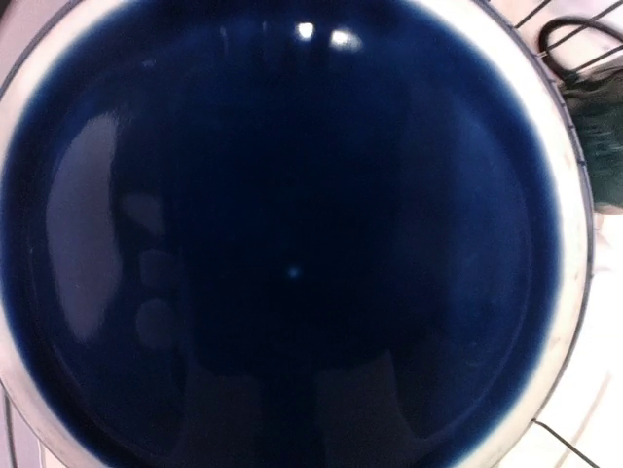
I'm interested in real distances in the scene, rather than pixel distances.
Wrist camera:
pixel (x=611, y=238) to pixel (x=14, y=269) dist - 14.2 inches
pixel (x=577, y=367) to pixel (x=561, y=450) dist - 3.7 inches
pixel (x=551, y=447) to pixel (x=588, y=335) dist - 4.3 inches
